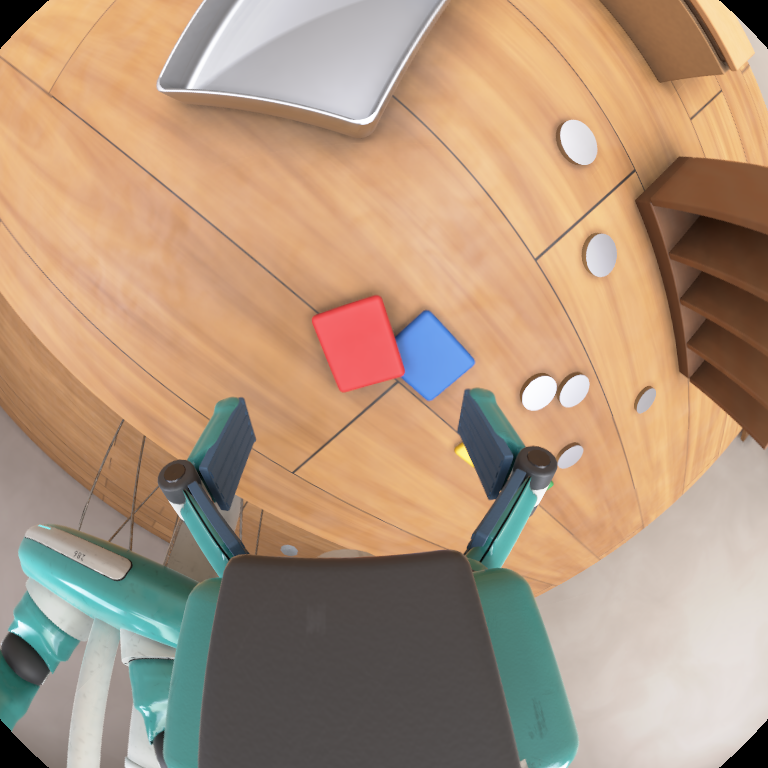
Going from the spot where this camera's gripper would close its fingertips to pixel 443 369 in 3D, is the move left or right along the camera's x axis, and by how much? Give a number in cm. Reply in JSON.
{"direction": "right", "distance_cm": 5.7}

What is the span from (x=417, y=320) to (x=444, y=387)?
0.06m

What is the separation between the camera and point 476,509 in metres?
0.34

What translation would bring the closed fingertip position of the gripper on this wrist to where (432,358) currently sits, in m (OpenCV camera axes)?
(0.048, -0.032, 0.085)

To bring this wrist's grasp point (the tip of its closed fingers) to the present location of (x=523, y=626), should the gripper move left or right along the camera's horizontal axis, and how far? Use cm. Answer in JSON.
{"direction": "right", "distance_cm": 3.7}

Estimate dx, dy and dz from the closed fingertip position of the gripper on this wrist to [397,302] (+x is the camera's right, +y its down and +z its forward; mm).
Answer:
(22, -69, 69)

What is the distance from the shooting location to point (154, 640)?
210 millimetres

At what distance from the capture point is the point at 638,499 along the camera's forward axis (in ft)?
1.38

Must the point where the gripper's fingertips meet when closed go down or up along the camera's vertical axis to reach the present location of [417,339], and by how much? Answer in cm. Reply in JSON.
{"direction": "up", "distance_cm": 4.5}

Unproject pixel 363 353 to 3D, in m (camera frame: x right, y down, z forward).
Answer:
(-0.014, -0.021, 0.206)

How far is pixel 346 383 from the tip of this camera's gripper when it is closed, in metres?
0.08

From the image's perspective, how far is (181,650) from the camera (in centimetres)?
3.1

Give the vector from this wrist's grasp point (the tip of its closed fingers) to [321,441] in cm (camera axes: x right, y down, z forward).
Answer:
(-4.2, 3.7, 12.7)

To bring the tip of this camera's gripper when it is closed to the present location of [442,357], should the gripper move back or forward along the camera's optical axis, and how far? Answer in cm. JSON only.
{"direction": "forward", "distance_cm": 8.5}

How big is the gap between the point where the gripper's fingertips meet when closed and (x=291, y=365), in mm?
107

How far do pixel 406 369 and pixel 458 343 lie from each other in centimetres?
4.2

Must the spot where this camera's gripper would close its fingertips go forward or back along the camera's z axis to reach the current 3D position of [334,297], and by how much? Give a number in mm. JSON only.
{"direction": "forward", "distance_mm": 64}

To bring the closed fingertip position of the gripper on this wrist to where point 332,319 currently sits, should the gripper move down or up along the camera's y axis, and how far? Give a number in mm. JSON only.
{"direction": "up", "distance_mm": 56}

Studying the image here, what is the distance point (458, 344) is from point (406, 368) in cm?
4.2

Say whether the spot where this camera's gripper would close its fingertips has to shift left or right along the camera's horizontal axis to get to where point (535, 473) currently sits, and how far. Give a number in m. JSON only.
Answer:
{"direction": "right", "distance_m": 0.061}
